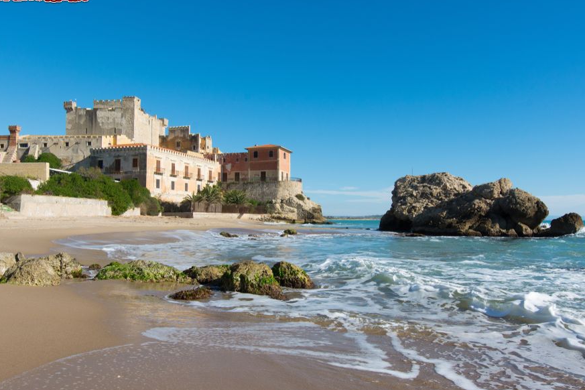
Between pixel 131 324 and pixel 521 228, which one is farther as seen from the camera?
pixel 521 228

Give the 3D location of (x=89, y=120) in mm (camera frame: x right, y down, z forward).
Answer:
(-25324, -9227, 55575)

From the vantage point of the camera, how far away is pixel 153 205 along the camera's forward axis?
41345 mm

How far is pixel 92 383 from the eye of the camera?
3404mm

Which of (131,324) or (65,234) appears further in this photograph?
(65,234)

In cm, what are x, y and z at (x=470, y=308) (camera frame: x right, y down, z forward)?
(291, 186, 735)

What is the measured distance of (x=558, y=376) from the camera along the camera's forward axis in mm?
4259

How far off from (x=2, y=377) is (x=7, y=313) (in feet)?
8.16

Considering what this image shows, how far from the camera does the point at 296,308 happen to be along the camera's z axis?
7.11m

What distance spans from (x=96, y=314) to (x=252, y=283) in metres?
3.13

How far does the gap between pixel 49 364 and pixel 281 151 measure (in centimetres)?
5780

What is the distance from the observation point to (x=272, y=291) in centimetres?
821

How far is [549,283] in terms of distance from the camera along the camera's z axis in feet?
33.2

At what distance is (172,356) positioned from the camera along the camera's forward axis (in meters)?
4.26

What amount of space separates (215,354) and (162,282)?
5221 millimetres

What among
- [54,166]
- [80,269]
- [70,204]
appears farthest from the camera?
[54,166]

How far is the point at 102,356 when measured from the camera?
161 inches

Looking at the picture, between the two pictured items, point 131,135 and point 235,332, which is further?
point 131,135

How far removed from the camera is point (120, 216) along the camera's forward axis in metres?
34.8

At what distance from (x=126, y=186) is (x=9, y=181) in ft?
40.9

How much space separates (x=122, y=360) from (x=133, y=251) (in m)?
11.8

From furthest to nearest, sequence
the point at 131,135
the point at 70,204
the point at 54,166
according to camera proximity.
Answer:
the point at 131,135 → the point at 54,166 → the point at 70,204

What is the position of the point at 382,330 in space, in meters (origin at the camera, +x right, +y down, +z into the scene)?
(1.15, 1.75, 5.78)
